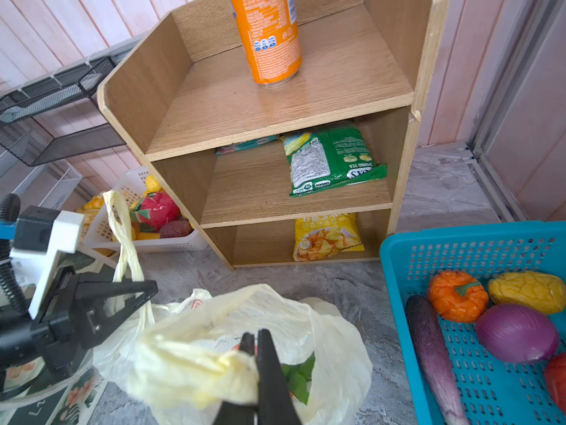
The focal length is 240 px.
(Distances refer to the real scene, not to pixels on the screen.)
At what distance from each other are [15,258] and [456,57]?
0.730 meters

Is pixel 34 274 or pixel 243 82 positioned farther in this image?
pixel 243 82

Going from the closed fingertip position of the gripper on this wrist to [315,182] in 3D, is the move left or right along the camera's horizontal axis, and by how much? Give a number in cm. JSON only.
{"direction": "right", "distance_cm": 5.8}

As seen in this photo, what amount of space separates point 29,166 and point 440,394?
3.060 ft

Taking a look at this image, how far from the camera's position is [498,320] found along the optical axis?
34.3 centimetres

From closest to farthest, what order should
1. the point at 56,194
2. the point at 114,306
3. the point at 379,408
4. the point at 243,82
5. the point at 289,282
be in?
the point at 114,306 → the point at 243,82 → the point at 379,408 → the point at 289,282 → the point at 56,194

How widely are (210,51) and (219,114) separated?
0.692 ft

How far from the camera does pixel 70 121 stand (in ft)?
1.963

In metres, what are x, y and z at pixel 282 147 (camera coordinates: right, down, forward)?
(-0.005, -0.120, 0.466)

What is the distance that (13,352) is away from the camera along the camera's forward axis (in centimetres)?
19.1

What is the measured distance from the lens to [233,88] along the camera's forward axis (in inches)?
12.83

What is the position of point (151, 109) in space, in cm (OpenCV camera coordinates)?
(-18.2, -13.2, 30.2)

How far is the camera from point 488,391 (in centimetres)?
35.6

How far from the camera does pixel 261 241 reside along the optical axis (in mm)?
539

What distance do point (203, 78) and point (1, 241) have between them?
32.4cm

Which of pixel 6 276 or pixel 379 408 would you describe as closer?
pixel 6 276

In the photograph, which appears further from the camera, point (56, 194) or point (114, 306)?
point (56, 194)

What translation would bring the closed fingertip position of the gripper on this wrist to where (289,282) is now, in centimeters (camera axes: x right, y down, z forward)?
(2.3, 8.5, 39.9)

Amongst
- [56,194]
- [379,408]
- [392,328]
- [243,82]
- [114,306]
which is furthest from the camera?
[56,194]

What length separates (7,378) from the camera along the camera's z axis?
1.000 ft

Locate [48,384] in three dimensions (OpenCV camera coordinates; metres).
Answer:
(-0.384, 0.265, 0.344)

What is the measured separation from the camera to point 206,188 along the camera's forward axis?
0.434 metres

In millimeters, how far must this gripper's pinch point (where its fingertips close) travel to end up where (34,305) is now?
239

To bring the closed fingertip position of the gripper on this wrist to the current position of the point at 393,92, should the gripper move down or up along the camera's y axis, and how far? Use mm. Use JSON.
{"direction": "up", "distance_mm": 154}

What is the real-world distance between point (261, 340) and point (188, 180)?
341mm

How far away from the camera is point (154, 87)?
0.313m

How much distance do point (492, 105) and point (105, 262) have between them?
844mm
